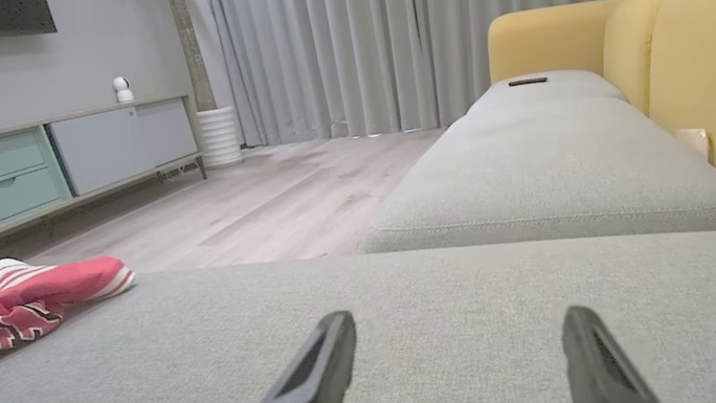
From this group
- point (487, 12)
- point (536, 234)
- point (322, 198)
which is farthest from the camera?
point (487, 12)

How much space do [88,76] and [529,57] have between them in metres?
2.44

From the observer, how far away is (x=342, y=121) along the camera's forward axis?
433.9 centimetres

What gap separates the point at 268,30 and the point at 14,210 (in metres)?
2.52

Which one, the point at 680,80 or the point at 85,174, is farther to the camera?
the point at 85,174

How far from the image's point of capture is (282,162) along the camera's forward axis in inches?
142.41

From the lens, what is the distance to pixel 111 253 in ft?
7.25

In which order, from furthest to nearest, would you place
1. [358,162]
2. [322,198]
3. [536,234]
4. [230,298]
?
[358,162], [322,198], [536,234], [230,298]

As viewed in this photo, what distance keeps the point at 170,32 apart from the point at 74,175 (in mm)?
1662

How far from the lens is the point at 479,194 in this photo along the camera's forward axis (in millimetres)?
759

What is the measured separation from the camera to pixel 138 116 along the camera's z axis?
9.905ft

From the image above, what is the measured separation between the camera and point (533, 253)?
1.487ft

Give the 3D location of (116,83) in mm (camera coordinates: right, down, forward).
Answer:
(-1384, -667, 3416)

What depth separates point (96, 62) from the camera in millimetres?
3332

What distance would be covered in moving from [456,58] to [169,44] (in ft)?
6.46

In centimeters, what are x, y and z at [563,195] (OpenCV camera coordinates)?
(28.5, -1.2, 69.3)

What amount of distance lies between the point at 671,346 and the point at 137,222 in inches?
105.27

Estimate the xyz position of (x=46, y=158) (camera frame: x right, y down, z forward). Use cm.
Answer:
(-131.8, -16.7, 249.9)

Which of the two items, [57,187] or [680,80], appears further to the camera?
[57,187]

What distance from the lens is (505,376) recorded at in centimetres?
27.7

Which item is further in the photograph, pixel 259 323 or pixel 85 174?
pixel 85 174

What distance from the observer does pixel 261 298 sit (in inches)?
18.09

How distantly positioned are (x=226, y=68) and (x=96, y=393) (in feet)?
14.46
